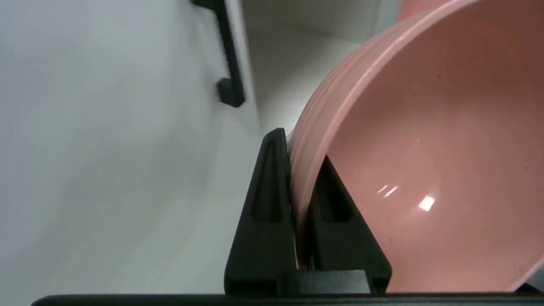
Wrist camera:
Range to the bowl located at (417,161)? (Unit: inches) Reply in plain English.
I'd estimate 6.4 inches.
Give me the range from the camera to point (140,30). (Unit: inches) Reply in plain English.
5.5 inches.
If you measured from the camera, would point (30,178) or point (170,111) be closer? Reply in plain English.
Point (30,178) is nearer the lens.
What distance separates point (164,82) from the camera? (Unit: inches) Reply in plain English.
About 6.4 inches.
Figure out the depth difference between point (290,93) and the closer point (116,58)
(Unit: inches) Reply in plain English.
About 13.7 inches.
